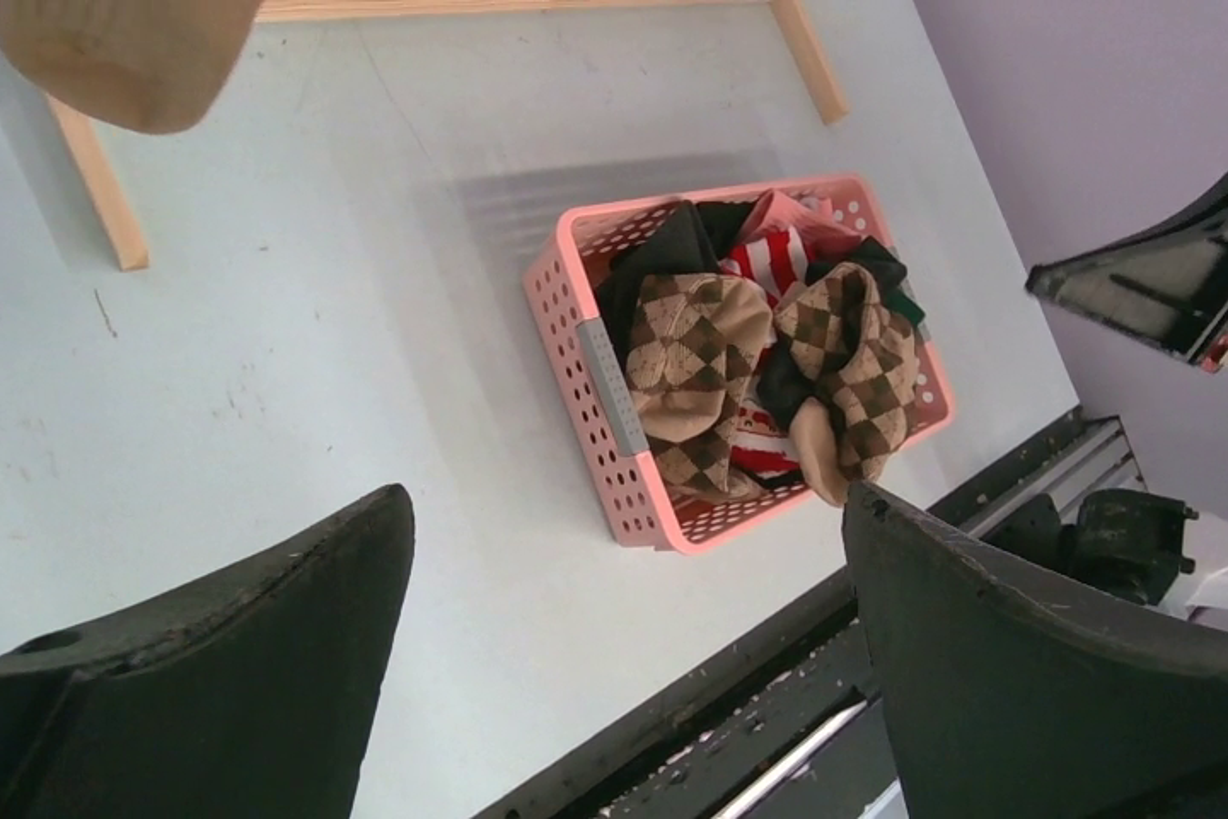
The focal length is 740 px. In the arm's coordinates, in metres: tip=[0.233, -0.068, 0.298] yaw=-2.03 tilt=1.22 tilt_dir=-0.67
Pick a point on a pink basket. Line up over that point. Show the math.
Pink basket: pixel (654, 521)
Where the gripper would land: (357, 579)
Offset right in the picture: about 0.148 m
Offset up in the picture: about 0.033 m
Picture right, in the arm's axes = (cos(yaw), sin(yaw)) = (cos(-2.03), sin(-2.03)) = (-0.443, -0.896)
Picture up, in the arm's axes = (-sin(yaw), cos(yaw)) = (0.896, -0.443)
Move = offset right * picture right + offset up * picture up = 0.148 * (-0.443, -0.896) + 0.033 * (0.896, -0.443) = (-0.036, -0.147) m
Goal = tip + move = (0.233, -0.068) + (-0.036, -0.147) = (0.197, -0.215) m
Length of the move = sqrt((-0.036)^2 + (-0.147)^2) = 0.151 m
Already lined up (within 0.02 m)? 0.151 >= 0.02, so no
